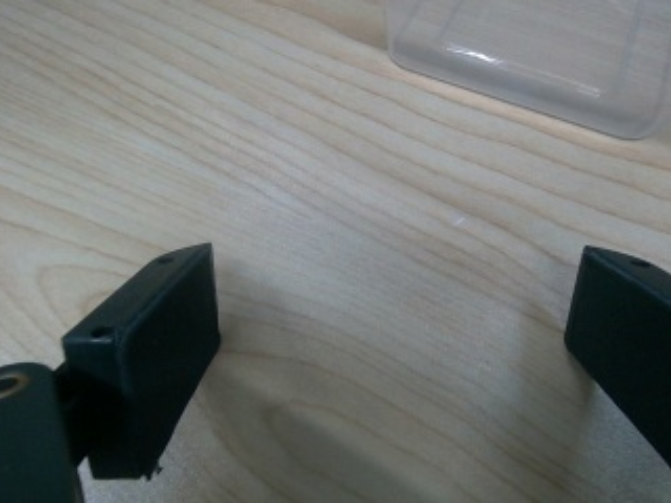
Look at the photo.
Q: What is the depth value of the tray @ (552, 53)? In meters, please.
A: 0.145 m.
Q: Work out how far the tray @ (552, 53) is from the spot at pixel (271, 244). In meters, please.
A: 0.109 m.
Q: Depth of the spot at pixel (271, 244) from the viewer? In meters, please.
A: 0.128 m.
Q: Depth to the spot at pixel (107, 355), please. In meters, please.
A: 0.063 m.
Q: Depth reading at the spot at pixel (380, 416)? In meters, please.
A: 0.108 m.
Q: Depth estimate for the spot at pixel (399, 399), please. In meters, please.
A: 0.109 m.
